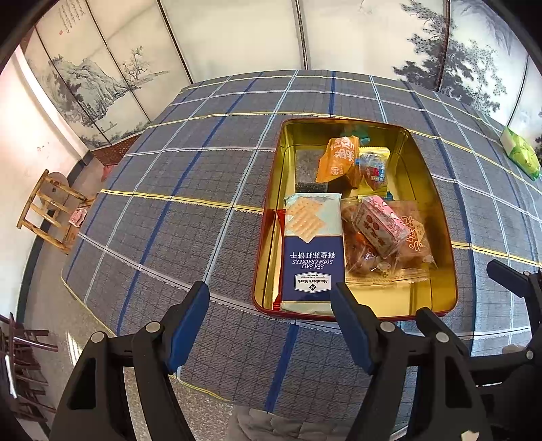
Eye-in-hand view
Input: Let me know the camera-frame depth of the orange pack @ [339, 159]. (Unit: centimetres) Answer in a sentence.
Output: The orange pack @ [339, 159] has a depth from the camera of 20.4 cm.
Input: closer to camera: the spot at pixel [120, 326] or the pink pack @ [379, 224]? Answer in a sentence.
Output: Looking at the spot at pixel [120, 326] and the pink pack @ [379, 224], the camera sits closer to the pink pack @ [379, 224].
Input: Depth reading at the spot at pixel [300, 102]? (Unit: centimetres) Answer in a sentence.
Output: The image puts the spot at pixel [300, 102] at a depth of 35.7 cm.
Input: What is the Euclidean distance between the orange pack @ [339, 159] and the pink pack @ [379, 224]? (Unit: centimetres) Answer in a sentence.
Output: Going straight from the orange pack @ [339, 159] to the pink pack @ [379, 224] covers 8.7 cm.
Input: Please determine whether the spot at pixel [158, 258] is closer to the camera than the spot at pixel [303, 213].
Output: no
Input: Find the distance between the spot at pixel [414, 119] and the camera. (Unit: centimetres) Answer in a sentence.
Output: The image puts the spot at pixel [414, 119] at a depth of 29.6 cm.
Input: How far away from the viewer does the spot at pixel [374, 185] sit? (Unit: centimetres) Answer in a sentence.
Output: The scene depth at the spot at pixel [374, 185] is 19.3 cm.
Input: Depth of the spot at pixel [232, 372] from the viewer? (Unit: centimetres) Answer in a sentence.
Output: The image puts the spot at pixel [232, 372] at a depth of 16.2 cm.
